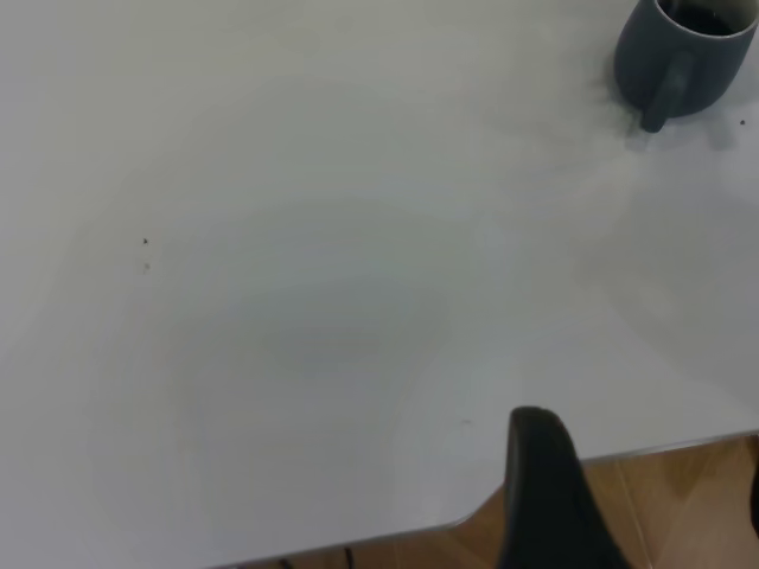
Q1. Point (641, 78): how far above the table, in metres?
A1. 0.035

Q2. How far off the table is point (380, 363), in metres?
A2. 0.000

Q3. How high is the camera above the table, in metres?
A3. 0.479

